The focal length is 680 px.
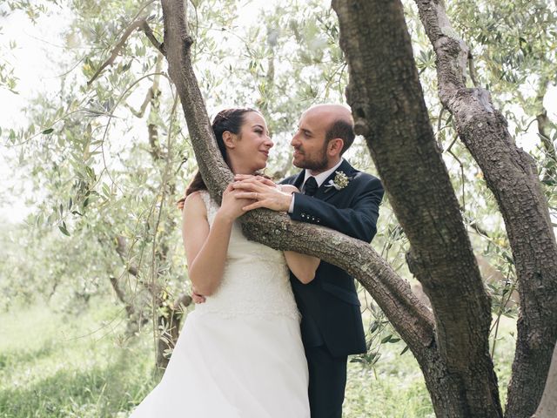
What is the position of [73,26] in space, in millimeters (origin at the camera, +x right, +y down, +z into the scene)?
(-1139, -1013, 3803)

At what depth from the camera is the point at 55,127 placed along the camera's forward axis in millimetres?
3969

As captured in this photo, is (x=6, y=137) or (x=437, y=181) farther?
(x=6, y=137)

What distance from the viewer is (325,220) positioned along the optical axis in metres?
2.37

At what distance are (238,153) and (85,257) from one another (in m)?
5.88

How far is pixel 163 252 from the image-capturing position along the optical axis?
6.08 metres

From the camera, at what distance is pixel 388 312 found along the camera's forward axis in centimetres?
228

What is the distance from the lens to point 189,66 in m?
2.72

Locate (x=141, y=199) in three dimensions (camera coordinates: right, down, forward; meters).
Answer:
(-0.90, -0.06, 4.52)

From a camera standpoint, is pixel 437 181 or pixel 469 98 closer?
pixel 437 181

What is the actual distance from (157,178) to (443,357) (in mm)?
3458

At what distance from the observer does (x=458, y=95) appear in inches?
99.8

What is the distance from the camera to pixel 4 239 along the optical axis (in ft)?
33.4

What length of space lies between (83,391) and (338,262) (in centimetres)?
569

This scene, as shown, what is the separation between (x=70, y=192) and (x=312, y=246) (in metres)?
1.68

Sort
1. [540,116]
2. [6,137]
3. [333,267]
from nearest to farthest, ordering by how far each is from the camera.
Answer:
[333,267] → [6,137] → [540,116]

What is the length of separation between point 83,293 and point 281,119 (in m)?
5.46

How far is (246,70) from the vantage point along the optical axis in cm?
535

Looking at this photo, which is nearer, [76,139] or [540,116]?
[76,139]

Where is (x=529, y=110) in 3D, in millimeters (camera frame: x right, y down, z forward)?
(1651, -650, 4500)

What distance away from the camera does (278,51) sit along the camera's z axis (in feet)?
17.3

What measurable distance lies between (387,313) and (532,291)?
0.46 m

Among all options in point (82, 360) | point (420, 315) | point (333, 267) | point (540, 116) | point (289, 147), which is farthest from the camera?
point (82, 360)
